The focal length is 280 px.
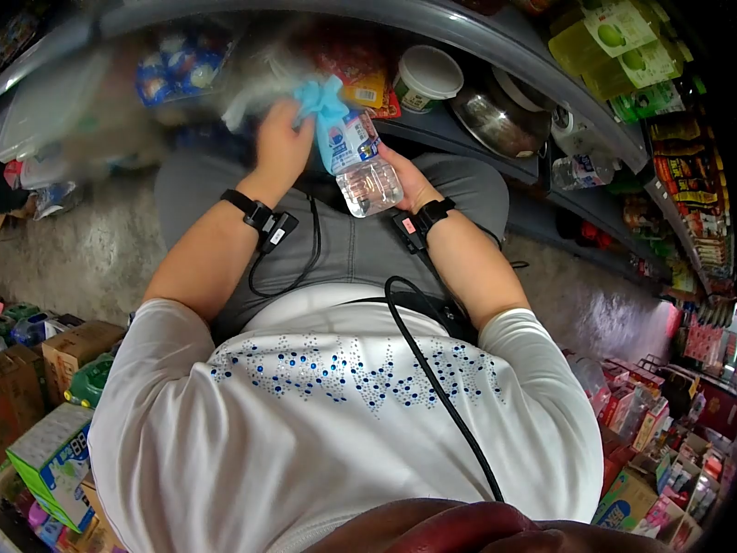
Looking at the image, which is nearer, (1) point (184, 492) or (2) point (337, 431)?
(1) point (184, 492)

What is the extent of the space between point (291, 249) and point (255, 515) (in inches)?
15.09

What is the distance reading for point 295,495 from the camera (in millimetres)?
131

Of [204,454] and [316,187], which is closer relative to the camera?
[204,454]

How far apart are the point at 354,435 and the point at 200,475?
11.4 centimetres

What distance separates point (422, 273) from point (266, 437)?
38.2 centimetres

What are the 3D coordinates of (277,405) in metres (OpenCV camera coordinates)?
(-0.065, 0.093, 0.183)

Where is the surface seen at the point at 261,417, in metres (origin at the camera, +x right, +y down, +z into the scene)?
(-0.073, 0.098, 0.169)

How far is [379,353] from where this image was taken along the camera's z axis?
26.8 centimetres

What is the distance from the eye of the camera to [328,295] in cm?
39.7

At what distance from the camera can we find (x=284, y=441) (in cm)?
16.2

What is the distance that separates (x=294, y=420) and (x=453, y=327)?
1.019 ft

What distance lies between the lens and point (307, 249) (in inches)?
17.59

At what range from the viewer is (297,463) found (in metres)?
0.151

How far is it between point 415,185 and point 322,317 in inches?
10.23

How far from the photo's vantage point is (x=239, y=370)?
194mm

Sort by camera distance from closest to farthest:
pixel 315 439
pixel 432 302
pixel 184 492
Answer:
pixel 184 492, pixel 315 439, pixel 432 302

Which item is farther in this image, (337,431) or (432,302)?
(432,302)

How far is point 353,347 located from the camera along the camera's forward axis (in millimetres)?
260

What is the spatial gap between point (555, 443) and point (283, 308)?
362 mm

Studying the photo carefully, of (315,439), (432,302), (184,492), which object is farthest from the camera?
(432,302)

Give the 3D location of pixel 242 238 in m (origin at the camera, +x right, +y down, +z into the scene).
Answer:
(-0.172, -0.054, 0.362)

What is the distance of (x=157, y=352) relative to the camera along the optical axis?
0.204m
